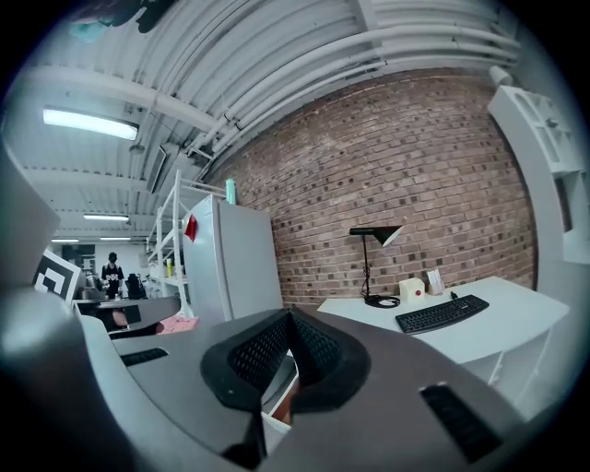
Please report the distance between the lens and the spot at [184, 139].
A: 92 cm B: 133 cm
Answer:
B
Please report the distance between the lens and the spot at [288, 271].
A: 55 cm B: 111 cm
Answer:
B
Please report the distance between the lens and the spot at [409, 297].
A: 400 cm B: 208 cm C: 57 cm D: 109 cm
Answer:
C
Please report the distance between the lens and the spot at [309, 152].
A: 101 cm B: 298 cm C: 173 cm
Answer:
A
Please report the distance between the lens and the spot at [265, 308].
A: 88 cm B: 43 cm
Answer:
A
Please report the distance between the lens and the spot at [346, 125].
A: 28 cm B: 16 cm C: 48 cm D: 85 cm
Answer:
D
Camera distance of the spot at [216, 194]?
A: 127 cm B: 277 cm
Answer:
A
